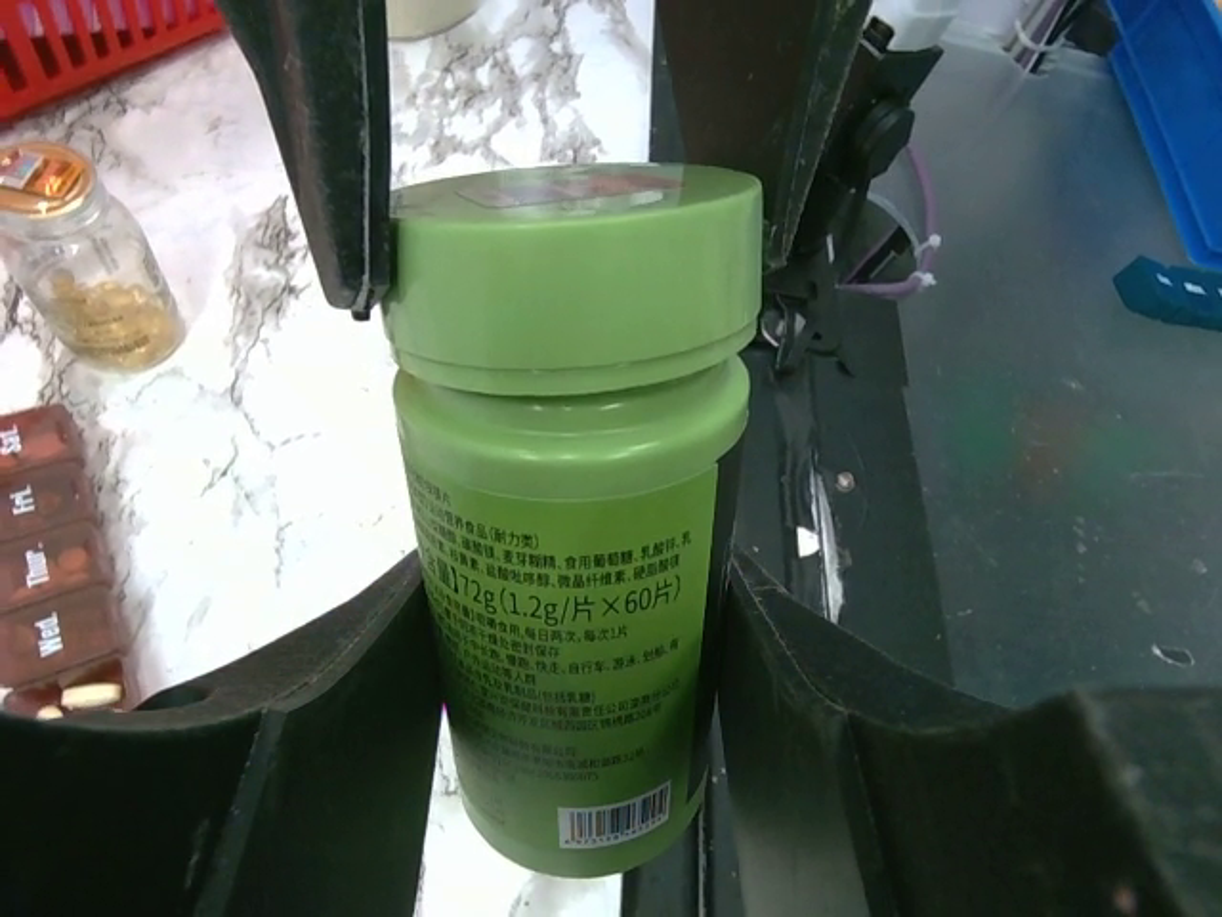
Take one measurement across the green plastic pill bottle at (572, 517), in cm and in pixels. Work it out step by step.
Real span ≈ 4.3 cm
Opposite edges: (413, 507), (731, 528)
Span in the image = sqrt((731 - 413)^2 + (528 - 507)^2) = 319 px
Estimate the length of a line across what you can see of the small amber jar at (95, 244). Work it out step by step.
Real span ≈ 5.1 cm
Opposite edges: (25, 291), (133, 219)
Span in the image = sqrt((133 - 25)^2 + (291 - 219)^2) = 130 px
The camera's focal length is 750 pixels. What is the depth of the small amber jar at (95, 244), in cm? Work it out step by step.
Depth = focal length * real span / span in the image = 750 * 5.1 / 130 = 29.4 cm
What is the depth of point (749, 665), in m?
0.10
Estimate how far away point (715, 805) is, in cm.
31.6
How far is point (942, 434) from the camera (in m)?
0.43
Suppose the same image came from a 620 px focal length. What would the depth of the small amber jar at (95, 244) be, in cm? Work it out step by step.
Depth = focal length * real span / span in the image = 620 * 5.1 / 130 = 24.3 cm
